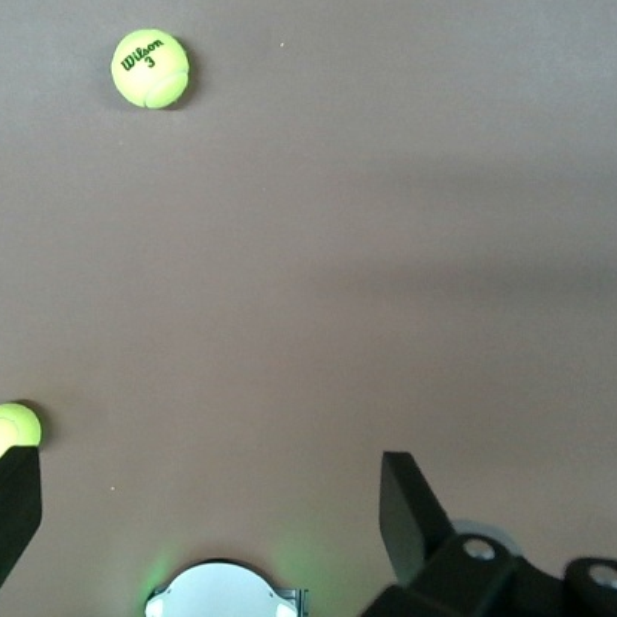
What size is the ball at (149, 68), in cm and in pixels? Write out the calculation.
Actual size ≈ 6.5 cm
Opposite edges: (149, 30), (149, 108)
Size in the image = 108 - 30 = 78 px
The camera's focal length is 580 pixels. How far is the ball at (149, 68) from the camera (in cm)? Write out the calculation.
Distance = focal length × actual size / size in the image = 580 × 6.5 / 78 = 48.3 cm
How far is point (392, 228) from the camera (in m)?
0.588
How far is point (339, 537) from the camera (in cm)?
69.0
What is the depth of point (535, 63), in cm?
54.0
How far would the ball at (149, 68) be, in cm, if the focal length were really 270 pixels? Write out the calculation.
Distance = focal length × actual size / size in the image = 270 × 6.5 / 78 = 22.5 cm
